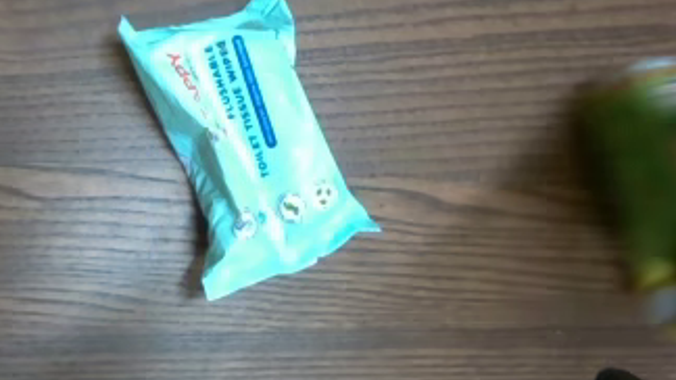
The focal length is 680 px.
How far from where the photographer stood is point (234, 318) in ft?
1.003

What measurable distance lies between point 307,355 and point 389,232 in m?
0.072

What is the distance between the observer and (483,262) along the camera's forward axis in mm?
361

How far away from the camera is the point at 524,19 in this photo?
38.8 centimetres

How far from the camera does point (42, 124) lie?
0.278m

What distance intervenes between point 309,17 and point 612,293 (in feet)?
0.714

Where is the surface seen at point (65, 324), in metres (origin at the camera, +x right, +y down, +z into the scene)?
(-0.116, 0.058, 0.275)

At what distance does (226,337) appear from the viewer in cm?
30.3

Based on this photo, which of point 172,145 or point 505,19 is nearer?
point 172,145

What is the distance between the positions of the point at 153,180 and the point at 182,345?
2.92 inches

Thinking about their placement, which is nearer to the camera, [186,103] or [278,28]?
[186,103]

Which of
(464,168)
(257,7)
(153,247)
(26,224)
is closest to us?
(26,224)

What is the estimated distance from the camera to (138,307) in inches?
11.36

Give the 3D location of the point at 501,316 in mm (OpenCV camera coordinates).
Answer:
(80, 63, 363)

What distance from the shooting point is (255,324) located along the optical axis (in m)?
0.309

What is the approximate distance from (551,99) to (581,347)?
0.131m

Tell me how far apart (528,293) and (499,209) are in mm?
45

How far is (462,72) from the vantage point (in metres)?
0.368

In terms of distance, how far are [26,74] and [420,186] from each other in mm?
196

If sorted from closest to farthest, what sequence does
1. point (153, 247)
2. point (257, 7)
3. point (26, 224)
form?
point (26, 224)
point (153, 247)
point (257, 7)

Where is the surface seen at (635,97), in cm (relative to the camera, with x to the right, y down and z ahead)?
(14.3, -4.6, 36.0)

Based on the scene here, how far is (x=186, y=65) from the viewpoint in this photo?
0.902 feet
